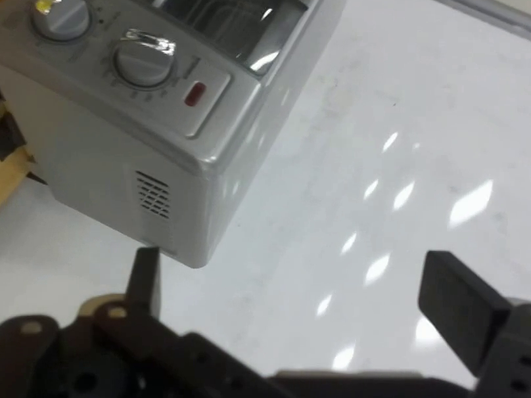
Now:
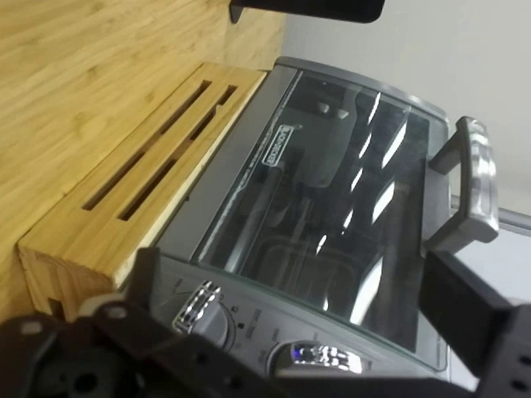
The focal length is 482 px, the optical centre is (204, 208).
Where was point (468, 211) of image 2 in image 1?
out of view
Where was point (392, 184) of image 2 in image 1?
out of view
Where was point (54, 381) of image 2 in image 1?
on the gripper
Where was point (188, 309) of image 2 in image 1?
out of view
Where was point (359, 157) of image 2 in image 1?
out of view
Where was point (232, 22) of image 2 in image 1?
out of view
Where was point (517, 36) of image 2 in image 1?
out of view
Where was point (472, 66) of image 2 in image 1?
out of view
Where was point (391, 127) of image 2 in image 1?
out of view
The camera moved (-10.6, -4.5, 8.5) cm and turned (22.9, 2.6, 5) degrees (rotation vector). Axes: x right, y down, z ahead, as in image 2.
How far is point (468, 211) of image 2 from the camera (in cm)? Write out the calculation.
In image 1: out of view, so can't triangulate
Depth ≈ 29.1 cm
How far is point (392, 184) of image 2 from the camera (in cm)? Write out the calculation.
In image 1: out of view, so can't triangulate
Depth ≈ 36.8 cm
